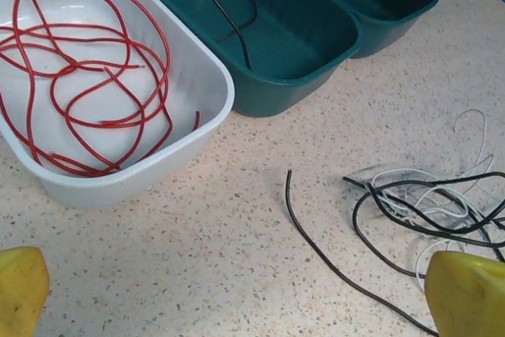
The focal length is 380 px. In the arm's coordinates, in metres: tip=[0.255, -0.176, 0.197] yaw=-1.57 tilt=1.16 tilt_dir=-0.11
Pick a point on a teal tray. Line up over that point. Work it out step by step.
Teal tray: at (303, 34)
Going straight down, the gripper lands: below the image
Error right in the image ≈ 0.118 m
Error up in the image ≈ 0.331 m
Image right, in the arm's axes = (cos(yaw), sin(yaw)) = (cos(-1.57), sin(-1.57)) = (0.001, -1.000)
Image up, in the arm's axes = (-sin(yaw), cos(yaw)) = (1.000, 0.001)
Move = error right × image right + error up × image up = 0.118 × (0.001, -1.000) + 0.331 × (1.000, 0.001) = (0.331, -0.118) m
Goal = tip + move = (0.255, -0.176) + (0.331, -0.118) = (0.586, -0.294) m
Length of the move = √(0.331² + (-0.118)²) = 0.351 m
Lined up already (within 0.02 m)? 0.351 ≥ 0.02, so no
